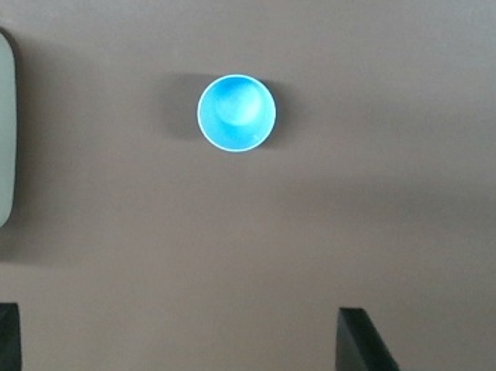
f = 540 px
Is the fingertip distance to the sky-blue cup at (234, 107) shorter than 7 inches? Answer yes or no.
No
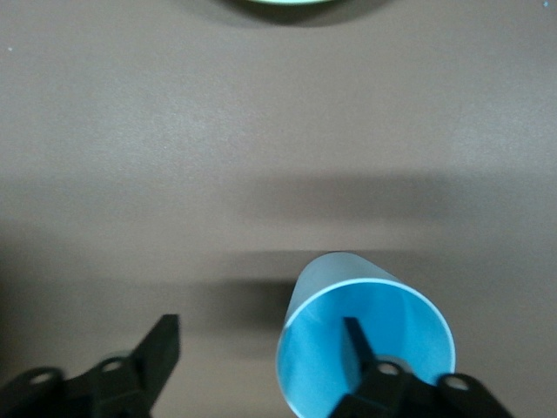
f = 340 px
Is the fingertip distance to the paler blue cup shorter than 1 inch? Answer yes or no.
No
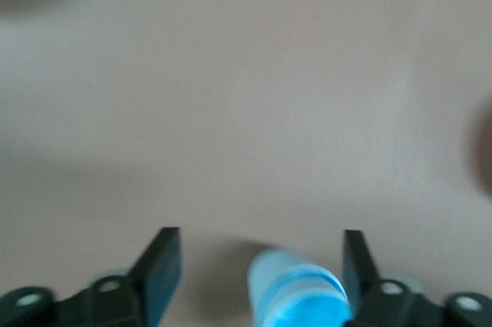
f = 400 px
Is the fingertip distance to the paler blue cup at (300, 306) shorter than 4.2 inches? Answer yes or no.
No
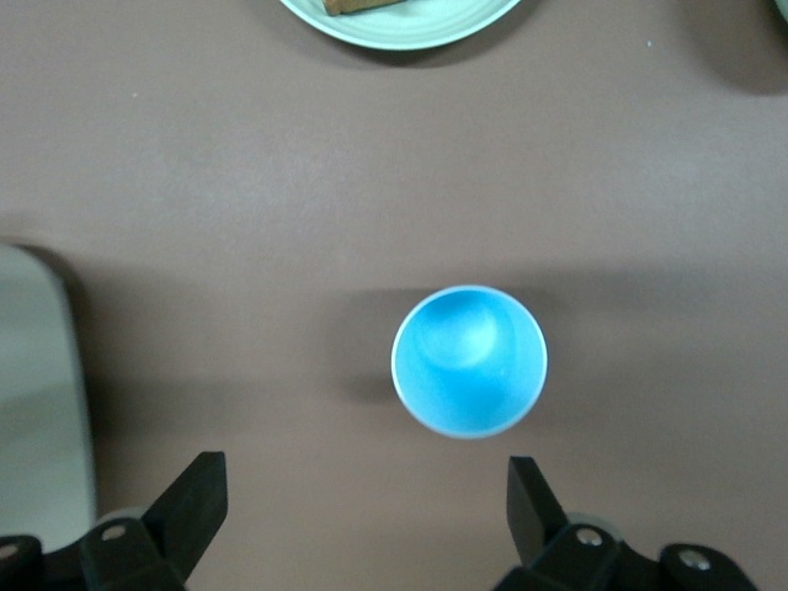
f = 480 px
Is the fingertip distance to the sky-blue cup shorter than 11 inches? Answer yes or no.
Yes
